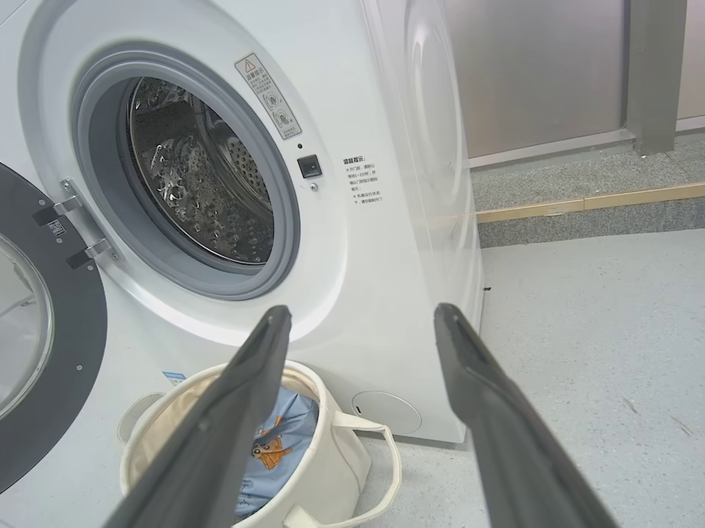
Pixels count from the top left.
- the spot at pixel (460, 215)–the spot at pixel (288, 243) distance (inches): 12.3
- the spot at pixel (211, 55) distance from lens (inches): 13.7
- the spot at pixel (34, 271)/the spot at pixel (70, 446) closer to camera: spot at pixel (34, 271)
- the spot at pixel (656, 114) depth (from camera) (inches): 36.1
